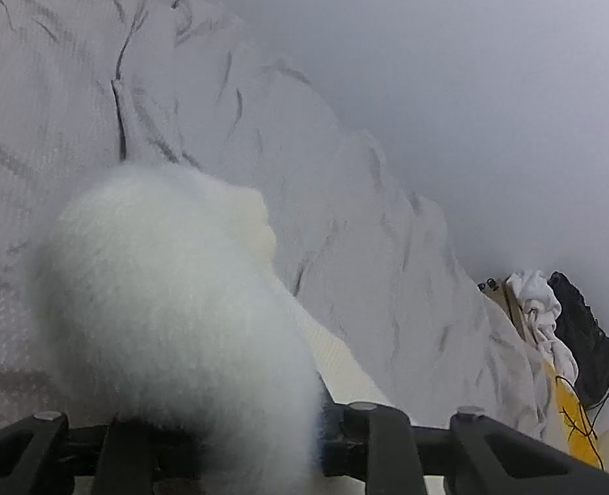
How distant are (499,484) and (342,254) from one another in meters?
0.566

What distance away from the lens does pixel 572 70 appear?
120.7 cm

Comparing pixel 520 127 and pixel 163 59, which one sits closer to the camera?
pixel 163 59

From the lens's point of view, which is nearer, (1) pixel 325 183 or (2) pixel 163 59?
(2) pixel 163 59

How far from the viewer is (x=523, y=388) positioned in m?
0.881

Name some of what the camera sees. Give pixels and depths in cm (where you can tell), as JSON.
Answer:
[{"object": "cable", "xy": [599, 405]}, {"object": "white fluffy garment", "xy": [170, 311]}, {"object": "white wall", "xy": [522, 23], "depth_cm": 119.0}]

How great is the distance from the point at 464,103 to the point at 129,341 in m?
1.420

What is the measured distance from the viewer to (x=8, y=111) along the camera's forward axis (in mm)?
334

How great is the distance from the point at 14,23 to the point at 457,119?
1236 mm

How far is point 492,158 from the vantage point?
1.395 meters

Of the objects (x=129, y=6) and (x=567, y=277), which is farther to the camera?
(x=567, y=277)

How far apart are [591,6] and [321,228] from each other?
3.795 ft

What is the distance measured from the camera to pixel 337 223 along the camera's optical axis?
678 millimetres

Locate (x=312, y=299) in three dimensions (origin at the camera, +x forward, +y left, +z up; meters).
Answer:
(0.518, -0.009, -0.055)

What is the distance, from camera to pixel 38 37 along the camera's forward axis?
16.11 inches

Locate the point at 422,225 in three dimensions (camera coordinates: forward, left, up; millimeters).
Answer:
(978, -241, 46)

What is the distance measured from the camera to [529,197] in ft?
4.655

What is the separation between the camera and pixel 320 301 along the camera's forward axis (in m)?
0.523
